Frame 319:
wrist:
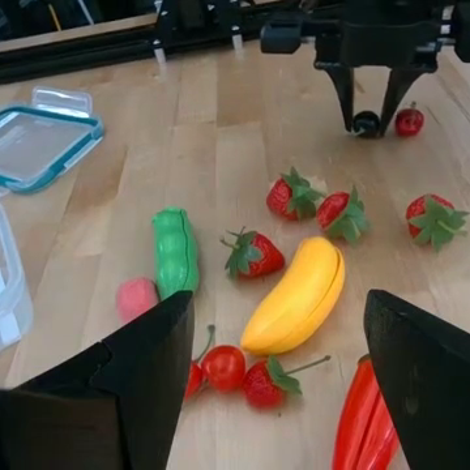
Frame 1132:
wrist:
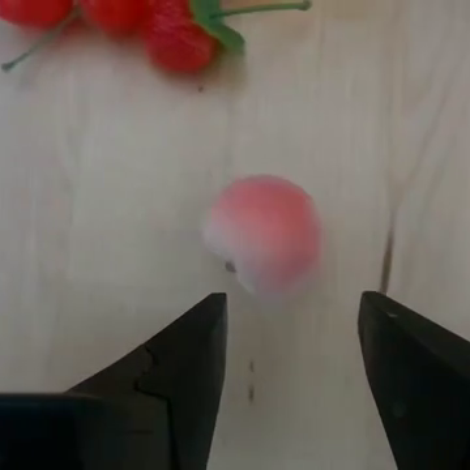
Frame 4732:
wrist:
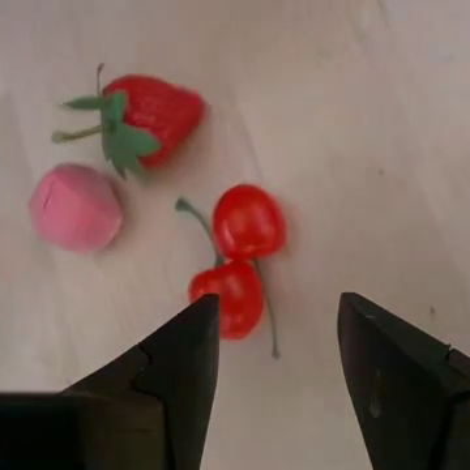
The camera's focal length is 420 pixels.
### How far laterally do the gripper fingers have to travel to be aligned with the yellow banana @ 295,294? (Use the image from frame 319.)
Just about 0.8 in right.

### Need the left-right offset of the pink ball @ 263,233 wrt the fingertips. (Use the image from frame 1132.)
0.2 in left, approximately.

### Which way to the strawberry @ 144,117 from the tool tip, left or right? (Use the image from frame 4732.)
Confirmed: left.

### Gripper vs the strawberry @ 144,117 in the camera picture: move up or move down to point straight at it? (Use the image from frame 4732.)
Up in the wrist-cam view.

